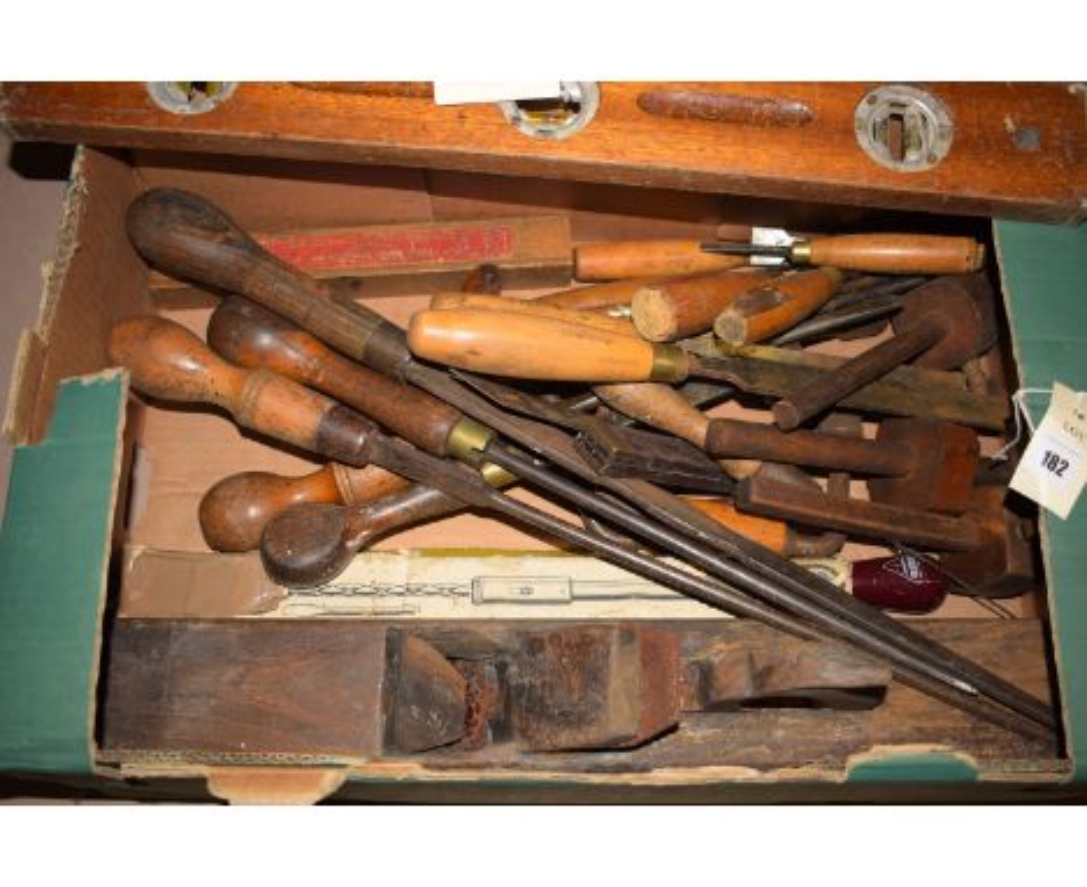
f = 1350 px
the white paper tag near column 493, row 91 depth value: 75 cm
